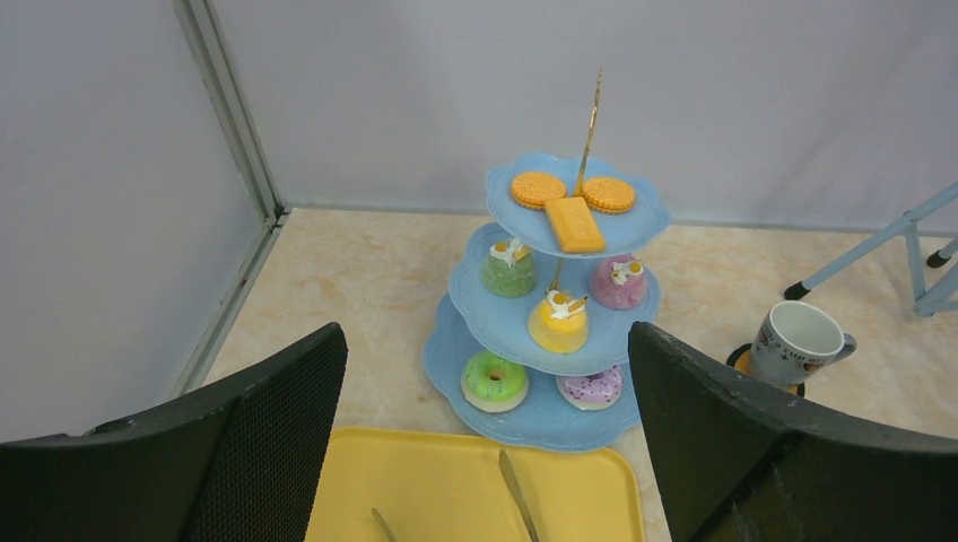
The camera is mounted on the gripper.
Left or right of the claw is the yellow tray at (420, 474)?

left

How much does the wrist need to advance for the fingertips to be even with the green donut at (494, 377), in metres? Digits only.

0.159

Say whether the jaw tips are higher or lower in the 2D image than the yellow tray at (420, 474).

higher

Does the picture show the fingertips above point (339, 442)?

yes

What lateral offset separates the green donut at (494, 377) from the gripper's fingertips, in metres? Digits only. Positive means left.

-0.007

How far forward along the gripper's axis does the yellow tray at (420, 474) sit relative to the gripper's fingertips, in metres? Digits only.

0.066

